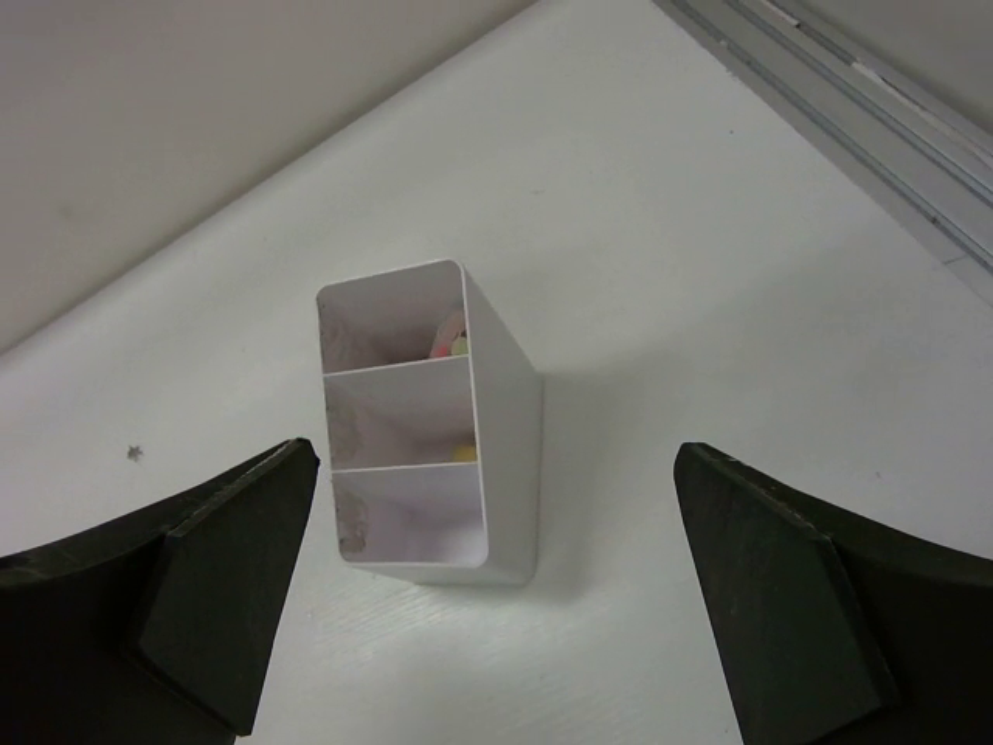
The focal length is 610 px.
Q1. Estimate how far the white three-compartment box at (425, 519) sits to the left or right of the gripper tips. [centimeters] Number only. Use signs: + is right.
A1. -4.3

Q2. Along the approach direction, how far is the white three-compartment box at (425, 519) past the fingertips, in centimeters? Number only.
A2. 10.6

